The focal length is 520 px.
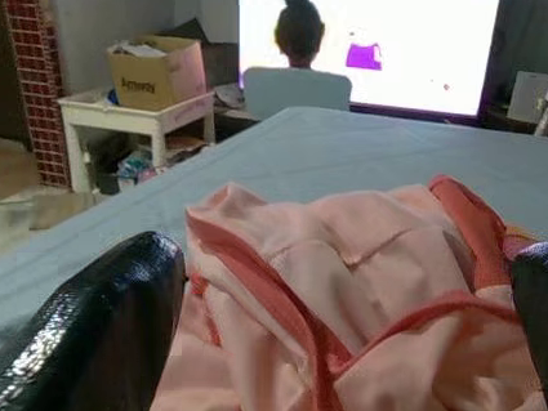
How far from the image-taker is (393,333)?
153mm

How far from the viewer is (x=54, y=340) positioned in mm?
65

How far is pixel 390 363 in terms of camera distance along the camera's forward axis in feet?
0.475

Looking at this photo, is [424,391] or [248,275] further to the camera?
[248,275]

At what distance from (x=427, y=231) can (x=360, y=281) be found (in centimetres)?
3.6

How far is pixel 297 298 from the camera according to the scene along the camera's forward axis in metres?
0.175

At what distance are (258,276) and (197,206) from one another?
78 mm

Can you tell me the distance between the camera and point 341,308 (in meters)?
0.169

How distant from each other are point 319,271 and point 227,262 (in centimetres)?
4.1

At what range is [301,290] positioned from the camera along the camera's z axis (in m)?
0.176

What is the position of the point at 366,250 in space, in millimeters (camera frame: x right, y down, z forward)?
(35, 17, 190)

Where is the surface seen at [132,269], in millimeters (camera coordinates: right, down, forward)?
(-22, 10, 83)

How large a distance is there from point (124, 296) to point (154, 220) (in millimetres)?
317

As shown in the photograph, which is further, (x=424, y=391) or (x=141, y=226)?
(x=141, y=226)

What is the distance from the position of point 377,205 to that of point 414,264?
0.137ft

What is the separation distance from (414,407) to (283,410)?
0.041m

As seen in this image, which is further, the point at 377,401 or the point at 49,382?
the point at 377,401

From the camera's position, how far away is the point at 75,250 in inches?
13.11

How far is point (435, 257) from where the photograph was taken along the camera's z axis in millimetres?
184

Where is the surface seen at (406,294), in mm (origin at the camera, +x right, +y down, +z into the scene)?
(45, 30, 171)

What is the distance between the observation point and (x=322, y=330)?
0.537ft

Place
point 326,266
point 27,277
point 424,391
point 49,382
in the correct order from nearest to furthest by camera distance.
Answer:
point 49,382
point 424,391
point 326,266
point 27,277

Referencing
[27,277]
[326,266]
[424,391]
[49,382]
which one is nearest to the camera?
[49,382]
